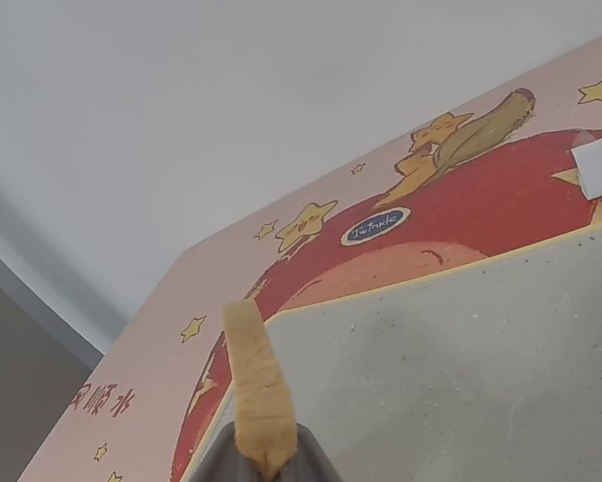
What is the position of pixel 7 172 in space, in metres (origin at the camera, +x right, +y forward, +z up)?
(-0.567, 0.572, 0.132)

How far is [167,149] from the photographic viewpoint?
464mm

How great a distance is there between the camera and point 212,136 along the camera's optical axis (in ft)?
1.431

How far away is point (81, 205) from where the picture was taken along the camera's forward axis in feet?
1.896

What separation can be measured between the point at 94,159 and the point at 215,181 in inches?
8.24

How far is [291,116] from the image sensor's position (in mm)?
396

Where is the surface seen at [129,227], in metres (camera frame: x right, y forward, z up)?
(-0.289, 0.579, 0.022)

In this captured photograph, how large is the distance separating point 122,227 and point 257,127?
0.327 m

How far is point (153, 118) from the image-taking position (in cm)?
43.7

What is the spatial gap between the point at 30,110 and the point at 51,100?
0.060 m

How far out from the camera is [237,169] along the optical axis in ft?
1.504

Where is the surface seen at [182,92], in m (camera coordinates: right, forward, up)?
(-0.140, 0.405, 0.179)

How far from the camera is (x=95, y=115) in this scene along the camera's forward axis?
1.483 feet

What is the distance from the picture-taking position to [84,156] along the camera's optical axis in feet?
1.656

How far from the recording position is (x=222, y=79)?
38.3 cm
